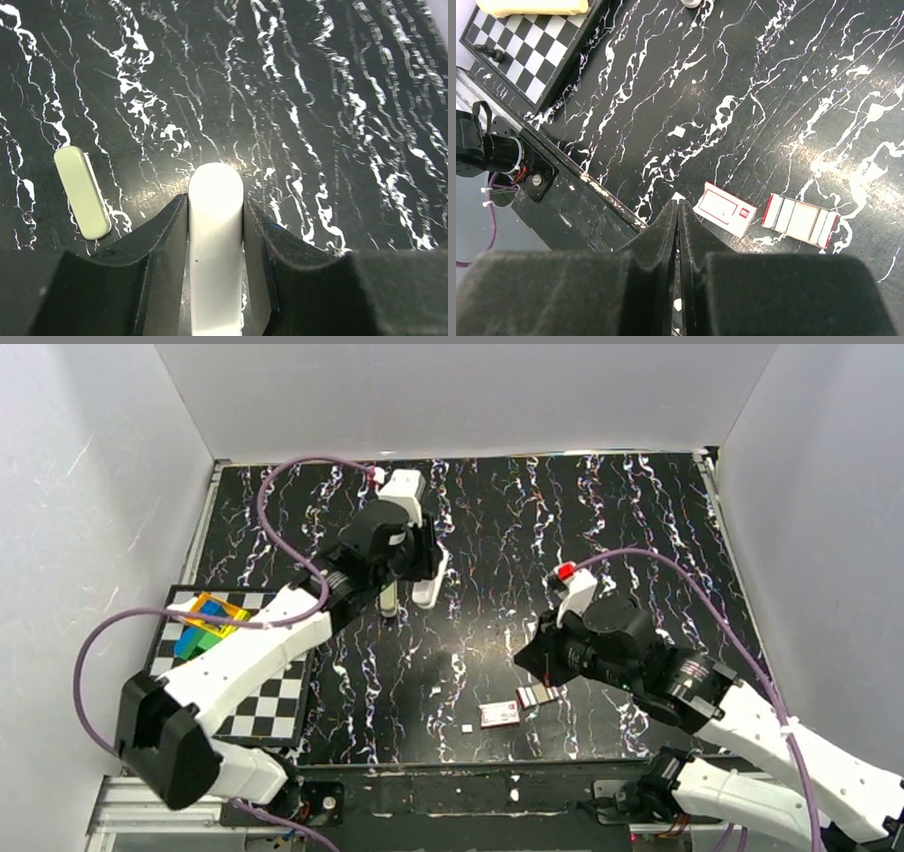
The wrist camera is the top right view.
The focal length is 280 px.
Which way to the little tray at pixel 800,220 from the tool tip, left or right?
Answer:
Right.
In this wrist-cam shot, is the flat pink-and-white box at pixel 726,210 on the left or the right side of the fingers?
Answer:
Right.
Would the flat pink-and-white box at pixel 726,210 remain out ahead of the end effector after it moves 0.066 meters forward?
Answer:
Yes.
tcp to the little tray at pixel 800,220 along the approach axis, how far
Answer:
6.9 centimeters.
